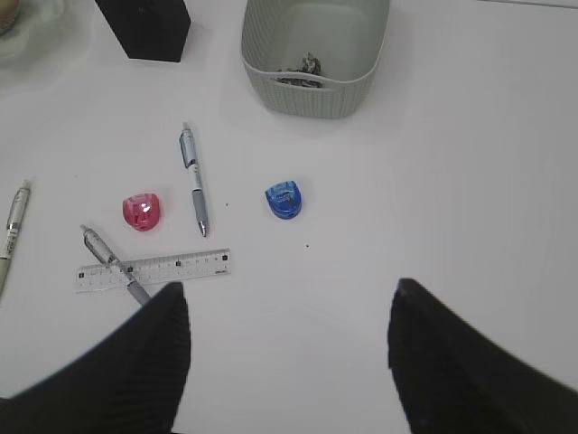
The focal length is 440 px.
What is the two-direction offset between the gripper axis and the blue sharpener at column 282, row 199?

1 millimeter to the right, 127 millimeters down

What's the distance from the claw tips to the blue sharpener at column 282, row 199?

365 millimeters

